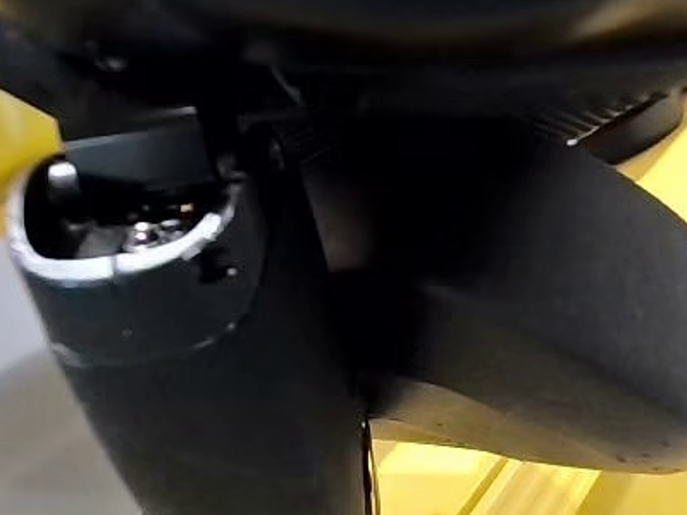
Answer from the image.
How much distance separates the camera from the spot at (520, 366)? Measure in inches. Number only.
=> 2.8
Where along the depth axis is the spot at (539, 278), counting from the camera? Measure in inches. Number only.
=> 2.7
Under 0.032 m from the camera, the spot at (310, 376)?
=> nope
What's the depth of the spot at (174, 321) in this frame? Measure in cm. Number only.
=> 5.7
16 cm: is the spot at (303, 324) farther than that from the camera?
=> nope
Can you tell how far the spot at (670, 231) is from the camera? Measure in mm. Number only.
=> 87
